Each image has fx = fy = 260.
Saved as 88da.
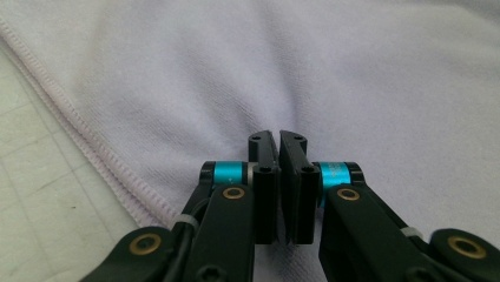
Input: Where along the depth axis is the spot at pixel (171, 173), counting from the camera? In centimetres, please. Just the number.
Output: 9.3
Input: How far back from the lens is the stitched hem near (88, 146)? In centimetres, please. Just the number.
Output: 11.1
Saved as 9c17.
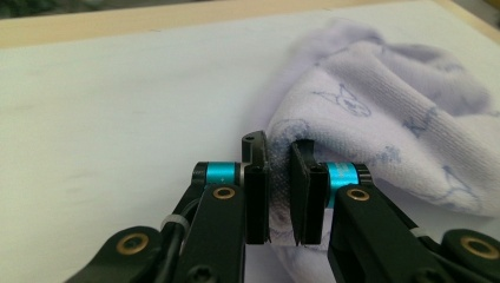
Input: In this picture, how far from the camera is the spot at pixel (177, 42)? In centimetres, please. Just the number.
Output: 22.4
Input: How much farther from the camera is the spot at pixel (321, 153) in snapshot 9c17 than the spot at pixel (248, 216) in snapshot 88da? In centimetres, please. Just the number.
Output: 5.8
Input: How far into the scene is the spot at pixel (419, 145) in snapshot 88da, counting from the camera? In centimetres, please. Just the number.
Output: 12.9
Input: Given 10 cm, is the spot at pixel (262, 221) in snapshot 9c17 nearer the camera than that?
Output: yes
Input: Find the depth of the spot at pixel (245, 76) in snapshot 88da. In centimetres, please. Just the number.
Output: 13.5
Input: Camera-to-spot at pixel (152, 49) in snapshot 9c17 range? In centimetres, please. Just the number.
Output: 21.5
